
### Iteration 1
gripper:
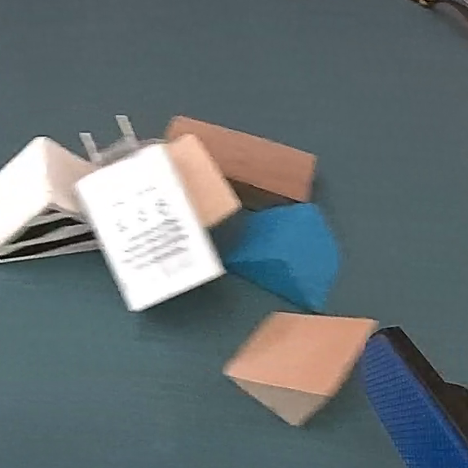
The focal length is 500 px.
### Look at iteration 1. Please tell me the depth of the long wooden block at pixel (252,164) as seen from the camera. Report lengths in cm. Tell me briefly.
18.8cm.


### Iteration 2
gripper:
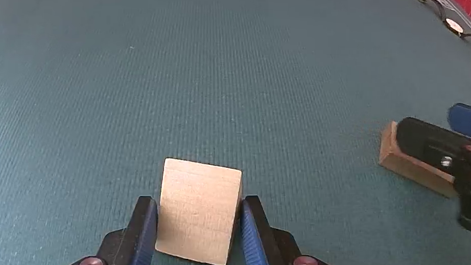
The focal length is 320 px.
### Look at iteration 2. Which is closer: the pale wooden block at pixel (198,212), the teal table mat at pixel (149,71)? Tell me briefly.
Going with the pale wooden block.

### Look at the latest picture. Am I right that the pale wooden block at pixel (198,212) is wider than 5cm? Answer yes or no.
No

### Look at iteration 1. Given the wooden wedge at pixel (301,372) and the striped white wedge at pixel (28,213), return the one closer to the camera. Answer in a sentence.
It looks like the wooden wedge is nearer.

